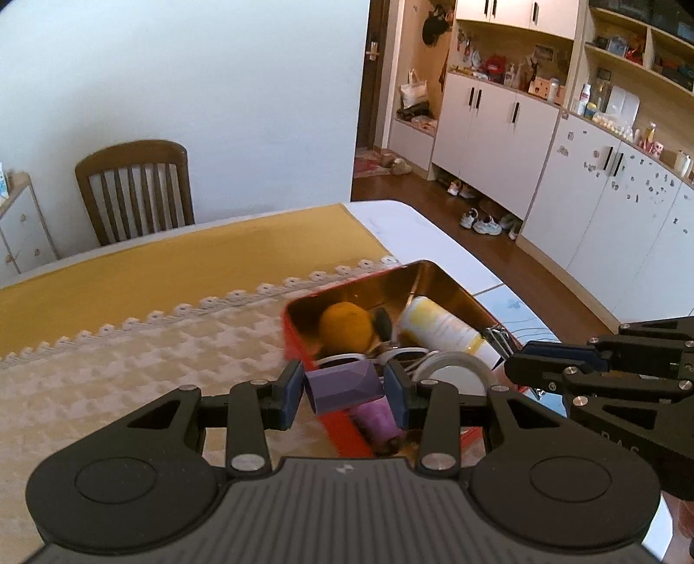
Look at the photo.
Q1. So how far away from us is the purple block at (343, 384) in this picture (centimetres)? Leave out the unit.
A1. 13.2

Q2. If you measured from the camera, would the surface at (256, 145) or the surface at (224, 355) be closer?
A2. surface at (224, 355)

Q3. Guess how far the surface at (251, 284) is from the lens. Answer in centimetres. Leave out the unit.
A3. 39.0

